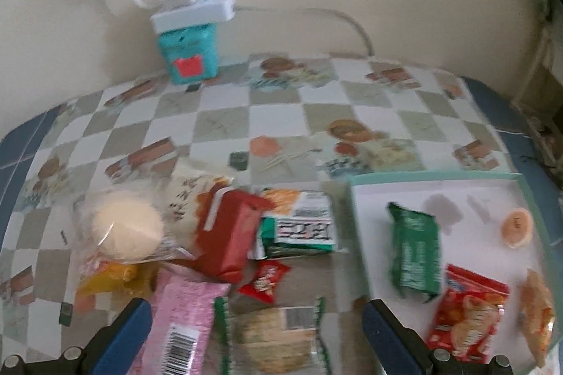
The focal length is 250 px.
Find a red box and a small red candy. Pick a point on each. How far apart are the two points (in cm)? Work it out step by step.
Red box: at (230, 232), depth ≈ 17.3 cm
Small red candy: at (265, 275), depth ≈ 18.3 cm
Offset across the image ≈ 4.0 cm
Depth offset = 18.3 - 17.3 = 1.0 cm
Straight-line distance = sqrt(offset across the image^2 + depth offset^2) = sqrt(4.0^2 + 1.0^2) = 4.1 cm
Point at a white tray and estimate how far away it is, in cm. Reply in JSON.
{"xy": [468, 199], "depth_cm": 20.9}
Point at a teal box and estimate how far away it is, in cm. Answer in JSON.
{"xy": [189, 47], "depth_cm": 26.9}
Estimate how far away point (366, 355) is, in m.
0.164
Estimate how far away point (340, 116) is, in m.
0.272
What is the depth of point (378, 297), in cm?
17.9
